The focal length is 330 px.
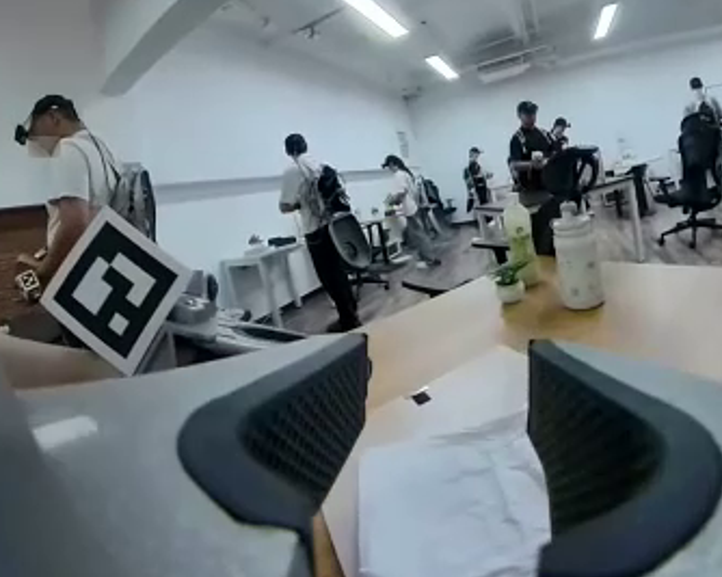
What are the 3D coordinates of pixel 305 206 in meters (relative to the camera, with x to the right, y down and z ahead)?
(-0.434, -0.606, 2.502)

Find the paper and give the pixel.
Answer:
(452, 513)

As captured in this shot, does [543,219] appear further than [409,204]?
No

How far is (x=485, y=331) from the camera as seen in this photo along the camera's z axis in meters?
0.571

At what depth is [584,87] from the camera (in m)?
3.700

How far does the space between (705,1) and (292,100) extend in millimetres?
6751

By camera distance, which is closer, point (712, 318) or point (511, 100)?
point (712, 318)

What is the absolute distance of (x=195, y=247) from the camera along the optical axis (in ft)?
9.668

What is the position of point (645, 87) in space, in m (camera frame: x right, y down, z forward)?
(4.355, -2.892, 3.145)

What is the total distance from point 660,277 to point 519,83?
5422 mm

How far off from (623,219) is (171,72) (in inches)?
201.88

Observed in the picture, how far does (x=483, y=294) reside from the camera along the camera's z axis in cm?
72.4

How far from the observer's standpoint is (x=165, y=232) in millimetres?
2720

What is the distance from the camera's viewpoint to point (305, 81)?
373.1 cm

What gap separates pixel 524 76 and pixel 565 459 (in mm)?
5948

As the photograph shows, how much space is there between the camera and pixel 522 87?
4235 mm

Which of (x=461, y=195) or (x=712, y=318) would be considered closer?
(x=712, y=318)

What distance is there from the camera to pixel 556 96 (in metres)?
4.007
